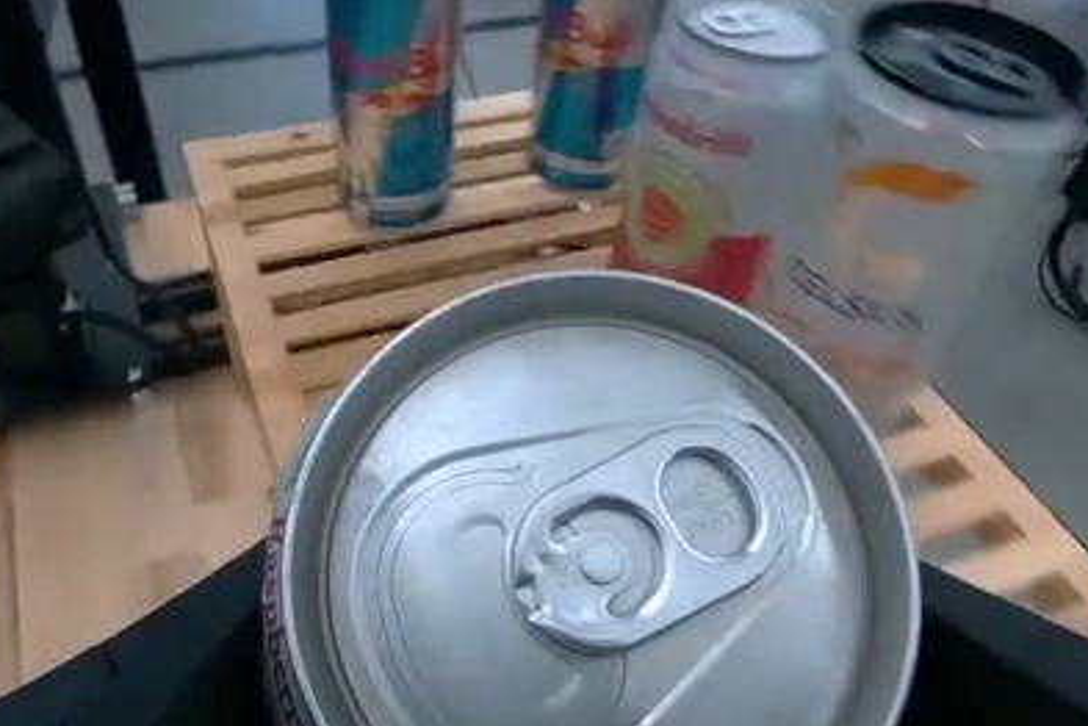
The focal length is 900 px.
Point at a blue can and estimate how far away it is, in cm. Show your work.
Position in the image: (416, 112)
Endpoints: (330, 67), (455, 67)
Span in the image = 455 − 330 = 125 px
Actual span ≈ 4.9 cm
Depth = focal length × actual span / span in the image = 900 × 4.9 / 125 = 35.3 cm
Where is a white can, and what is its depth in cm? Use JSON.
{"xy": [956, 90], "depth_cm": 20.1}
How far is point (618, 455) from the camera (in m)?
0.080
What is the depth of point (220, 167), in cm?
42.8
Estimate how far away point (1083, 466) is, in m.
1.692
